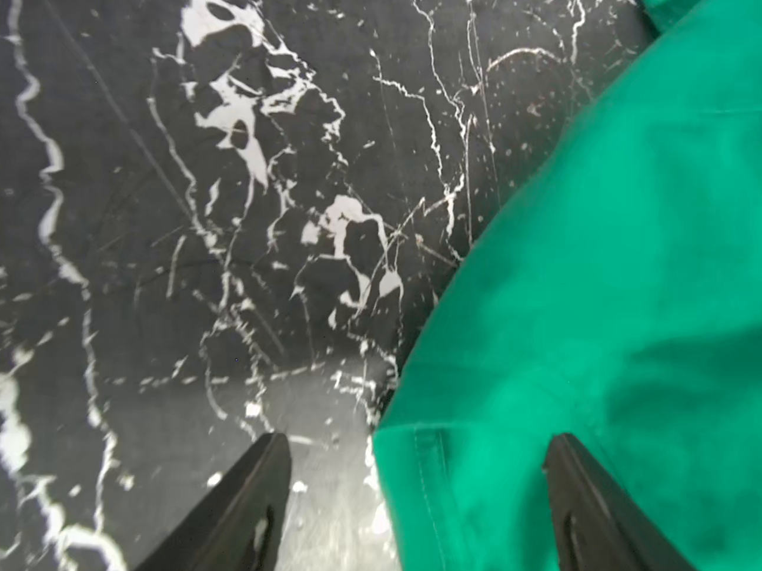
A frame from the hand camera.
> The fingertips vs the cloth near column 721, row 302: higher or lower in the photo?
The fingertips are lower in the photo.
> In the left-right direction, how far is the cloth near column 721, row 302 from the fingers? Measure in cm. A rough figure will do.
Roughly 11cm to the right for the cloth near column 721, row 302.
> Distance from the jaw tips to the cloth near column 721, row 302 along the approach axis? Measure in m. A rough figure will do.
Roughly 0.05m ahead of the tips.
